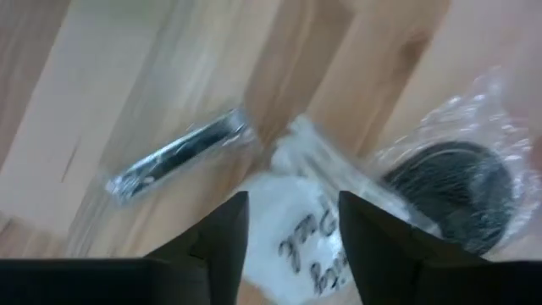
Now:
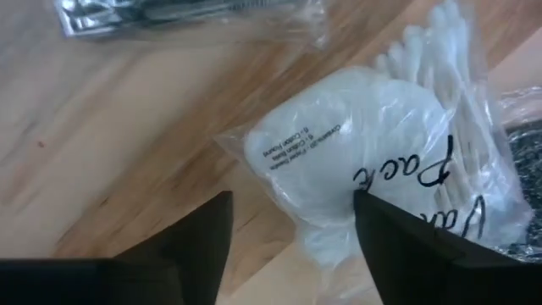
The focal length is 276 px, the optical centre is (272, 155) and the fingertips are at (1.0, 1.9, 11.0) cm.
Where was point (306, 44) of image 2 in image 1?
[252, 156]
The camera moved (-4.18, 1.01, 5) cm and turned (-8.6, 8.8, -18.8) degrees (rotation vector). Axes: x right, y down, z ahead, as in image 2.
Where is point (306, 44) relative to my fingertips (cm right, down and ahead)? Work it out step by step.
In image 1: (252, 156)
Lens distortion: small
With the camera's turn undone = (252, 156) rotated by (8.6, -8.8, 18.8) degrees = (216, 101)
Disparity in x = 216 − 306 = -90 px
Pixels from centre = 216 − 272 = -56 px
Depth = (focal length × move right − pixels from centre × move ahead) ÷ disparity = (276 × (-4.18) − (-56) × 5) ÷ (-90) = (-1153.68 − (-280)) ÷ (-90) = -873.68 ÷ (-90) = 9.7 cm
Right of the camera = (x − centre x) × depth ÷ focal length = (306 − 272) × 9.7 ÷ 276 = 1.2 cm
Down from the camera = (y − centre y) × depth ÷ focal length = (44 − 155) × 9.7 ÷ 276 = -3.9 cm
From the fingertips = (right, down, depth) − fingertips = (1.2, -3.9, 9.7) − (1.0, 1.9, 11.0) = (0.2, -5.8, -1.3) cm
Between the fingers? no
